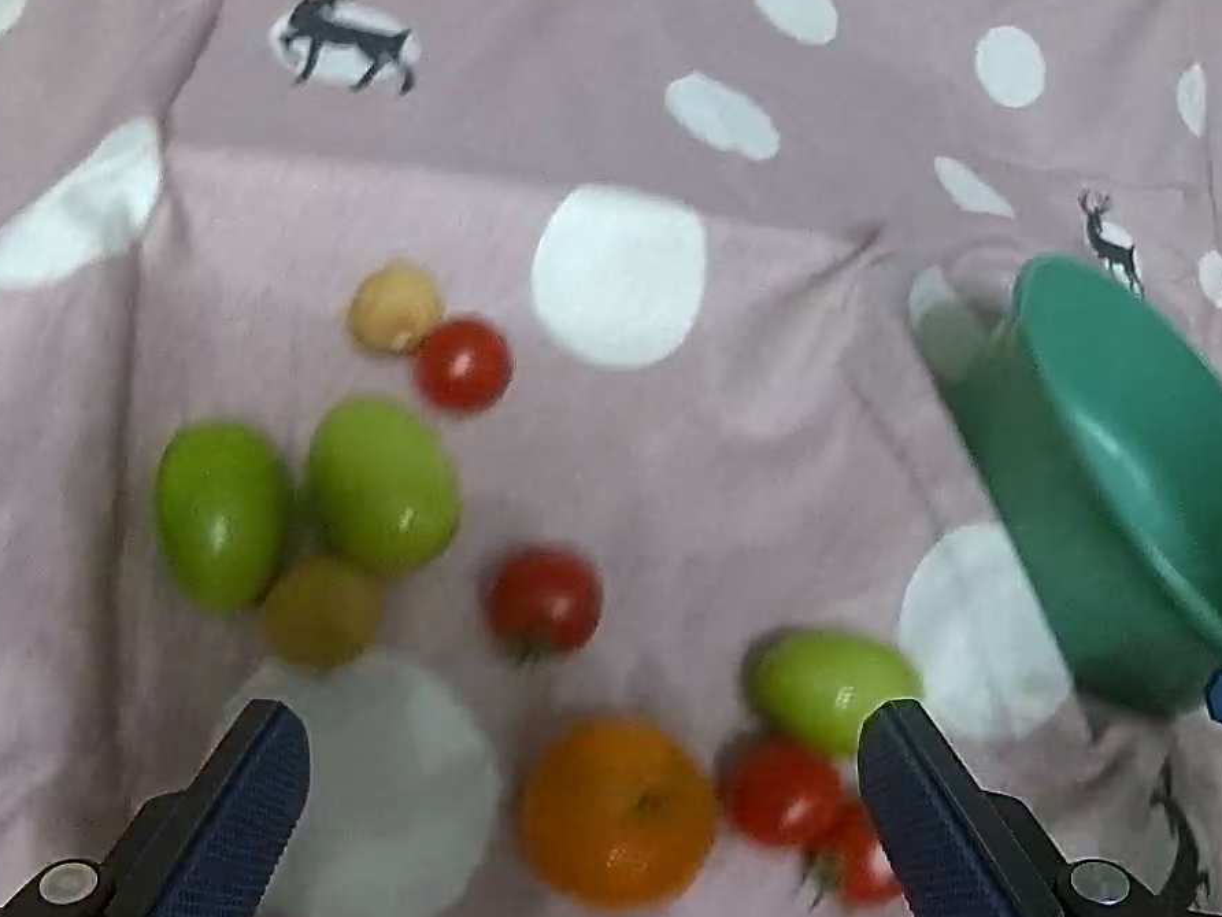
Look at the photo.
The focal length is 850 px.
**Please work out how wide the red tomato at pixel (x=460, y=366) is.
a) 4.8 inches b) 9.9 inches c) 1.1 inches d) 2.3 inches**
c

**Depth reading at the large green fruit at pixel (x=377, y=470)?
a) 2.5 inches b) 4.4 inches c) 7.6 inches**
c

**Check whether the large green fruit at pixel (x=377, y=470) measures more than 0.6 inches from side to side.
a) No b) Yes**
b

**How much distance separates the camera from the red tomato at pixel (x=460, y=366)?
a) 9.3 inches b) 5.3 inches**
a

